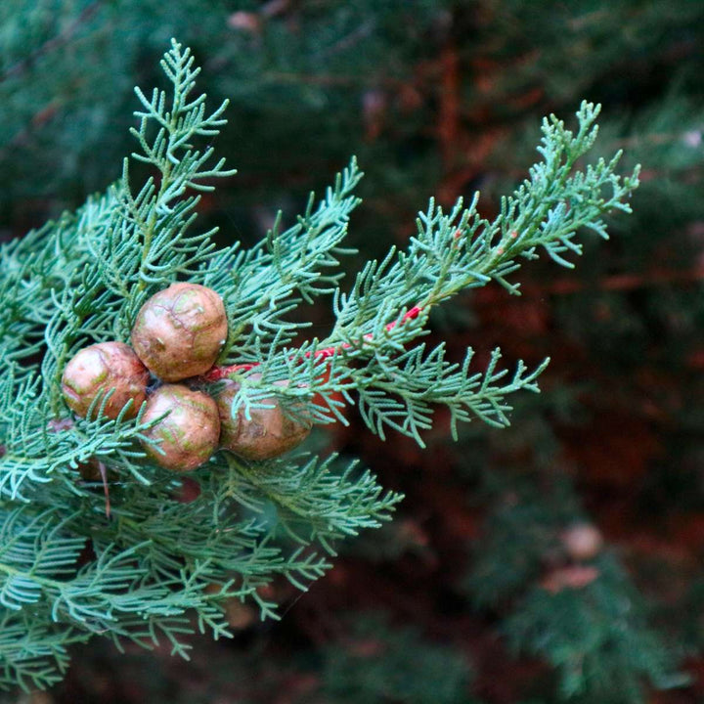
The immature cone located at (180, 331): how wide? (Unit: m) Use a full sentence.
Width-wise, the immature cone located at (180, 331) comes in at 0.025 m.
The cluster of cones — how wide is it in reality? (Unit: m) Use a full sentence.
The estimated width of the cluster of cones is 0.054 m.
